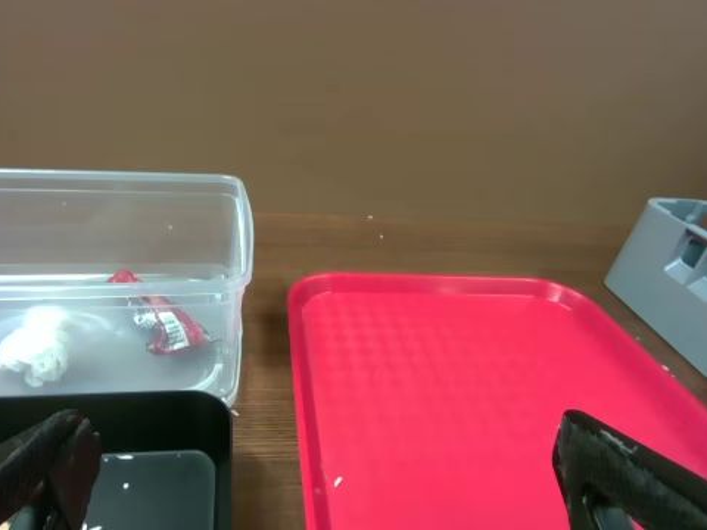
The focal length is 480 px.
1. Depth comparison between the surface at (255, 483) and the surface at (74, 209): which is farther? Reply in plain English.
The surface at (74, 209) is farther.
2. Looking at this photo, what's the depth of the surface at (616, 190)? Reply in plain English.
That's 673 millimeters.
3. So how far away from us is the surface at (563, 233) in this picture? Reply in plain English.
Its depth is about 652 millimeters.
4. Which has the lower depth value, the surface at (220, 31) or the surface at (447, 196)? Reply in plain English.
The surface at (220, 31) sits closer.
